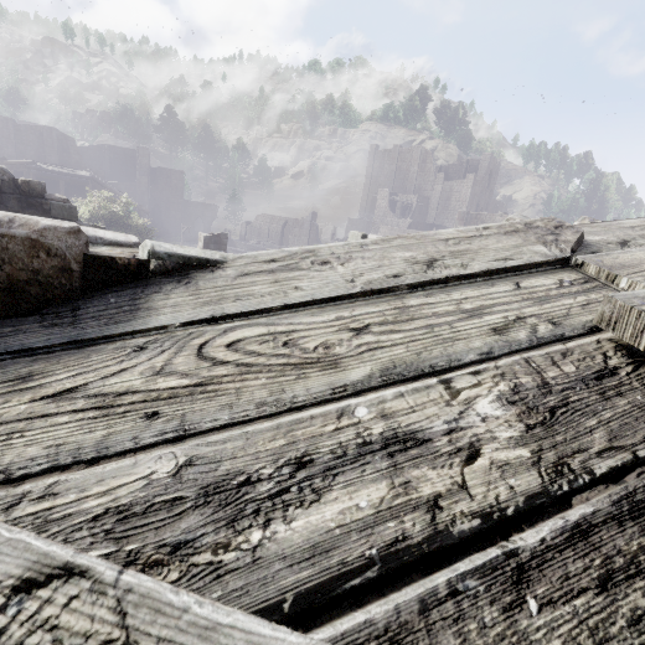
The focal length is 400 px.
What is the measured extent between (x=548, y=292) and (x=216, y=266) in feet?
5.81

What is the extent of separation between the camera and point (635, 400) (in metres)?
1.43

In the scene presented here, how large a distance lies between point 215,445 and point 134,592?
0.47 meters

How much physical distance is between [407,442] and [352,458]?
19 cm

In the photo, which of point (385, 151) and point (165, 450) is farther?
point (385, 151)

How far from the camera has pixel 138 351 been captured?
1500mm

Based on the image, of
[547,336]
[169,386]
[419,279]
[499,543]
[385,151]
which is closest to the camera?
[499,543]

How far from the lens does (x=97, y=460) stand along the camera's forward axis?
1081 millimetres

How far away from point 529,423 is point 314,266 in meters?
1.28

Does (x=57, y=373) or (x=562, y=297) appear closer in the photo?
(x=57, y=373)

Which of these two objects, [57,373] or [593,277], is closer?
[57,373]

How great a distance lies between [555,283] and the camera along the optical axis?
224 cm

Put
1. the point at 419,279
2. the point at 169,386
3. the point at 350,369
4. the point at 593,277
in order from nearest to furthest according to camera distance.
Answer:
the point at 169,386, the point at 350,369, the point at 419,279, the point at 593,277

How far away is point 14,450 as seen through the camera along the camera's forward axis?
109 centimetres

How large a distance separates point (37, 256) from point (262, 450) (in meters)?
1.28

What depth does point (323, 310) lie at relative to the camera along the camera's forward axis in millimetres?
1835

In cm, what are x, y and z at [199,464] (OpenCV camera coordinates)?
(-34, 40, 109)

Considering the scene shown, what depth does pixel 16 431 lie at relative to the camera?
45.4 inches

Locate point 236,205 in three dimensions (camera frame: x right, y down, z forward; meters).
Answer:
(-17.10, -23.11, 80.49)

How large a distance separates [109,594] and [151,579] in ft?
0.23

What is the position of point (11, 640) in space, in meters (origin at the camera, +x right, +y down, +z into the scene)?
(-0.51, 0.53, 0.63)

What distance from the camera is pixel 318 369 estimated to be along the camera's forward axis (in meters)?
1.47

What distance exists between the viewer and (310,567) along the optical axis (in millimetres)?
872
